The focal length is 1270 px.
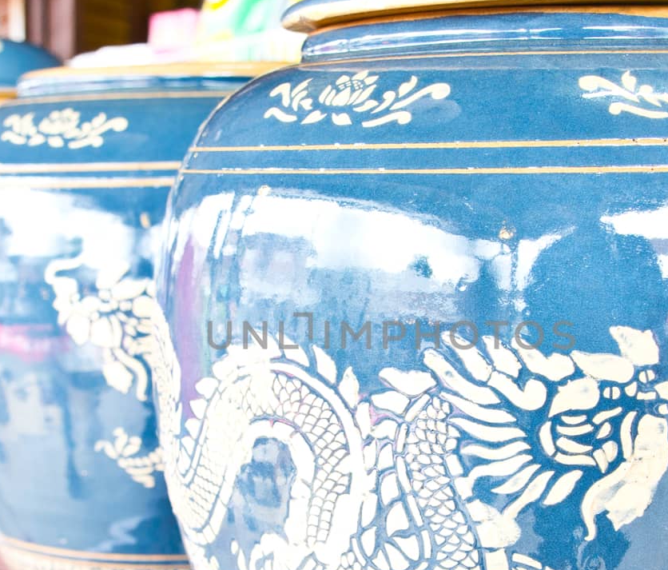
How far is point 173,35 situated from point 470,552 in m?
0.75

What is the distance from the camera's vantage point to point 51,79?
107 centimetres

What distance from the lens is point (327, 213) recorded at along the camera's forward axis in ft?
2.03

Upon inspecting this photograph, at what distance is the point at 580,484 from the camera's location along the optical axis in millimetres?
571

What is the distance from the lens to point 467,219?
22.9 inches

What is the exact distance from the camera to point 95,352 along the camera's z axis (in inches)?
38.1

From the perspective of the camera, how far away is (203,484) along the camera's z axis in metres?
0.70

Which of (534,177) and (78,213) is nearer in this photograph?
(534,177)

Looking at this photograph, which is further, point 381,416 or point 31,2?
point 31,2

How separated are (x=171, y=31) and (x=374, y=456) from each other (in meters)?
0.72

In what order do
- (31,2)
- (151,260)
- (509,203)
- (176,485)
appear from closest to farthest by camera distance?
(509,203)
(176,485)
(151,260)
(31,2)

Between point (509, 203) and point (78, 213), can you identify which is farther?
point (78, 213)

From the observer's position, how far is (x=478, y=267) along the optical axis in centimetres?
58

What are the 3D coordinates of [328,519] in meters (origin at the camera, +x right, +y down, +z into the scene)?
(0.00, 0.12, 0.63)

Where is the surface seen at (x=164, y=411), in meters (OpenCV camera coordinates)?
(-0.10, 0.07, 0.75)

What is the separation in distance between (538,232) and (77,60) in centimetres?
67

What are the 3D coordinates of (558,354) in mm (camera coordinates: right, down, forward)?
(101, 31, 565)

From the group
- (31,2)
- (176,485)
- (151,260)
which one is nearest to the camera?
(176,485)

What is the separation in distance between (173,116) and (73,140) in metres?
0.08

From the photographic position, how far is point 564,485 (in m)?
0.57

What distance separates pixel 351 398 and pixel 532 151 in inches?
5.6

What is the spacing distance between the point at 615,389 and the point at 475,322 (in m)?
0.07

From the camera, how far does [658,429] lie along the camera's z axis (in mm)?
566
